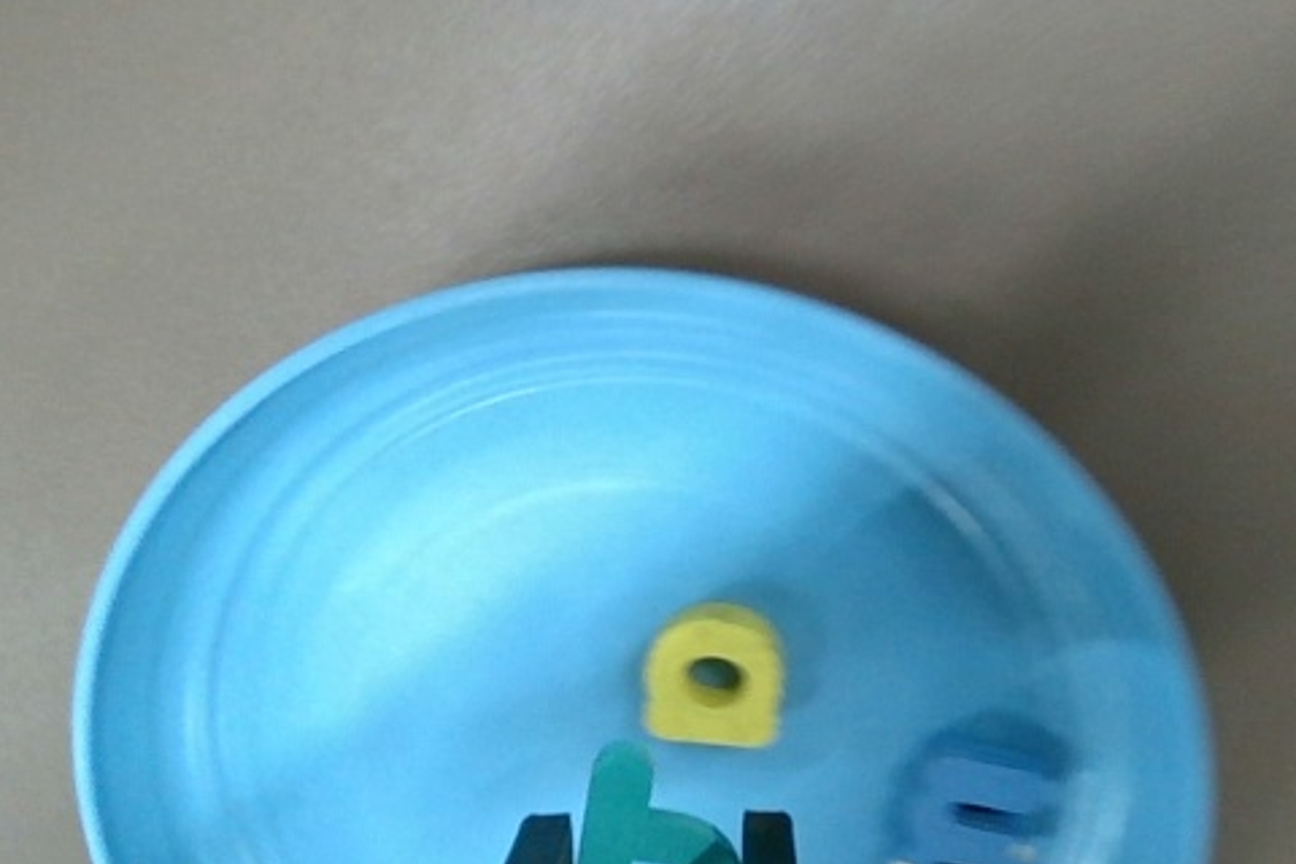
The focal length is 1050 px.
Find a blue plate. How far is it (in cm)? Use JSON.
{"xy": [382, 603], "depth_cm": 19.2}
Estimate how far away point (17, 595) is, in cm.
20.6
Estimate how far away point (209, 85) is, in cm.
17.5
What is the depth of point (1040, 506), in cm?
16.7
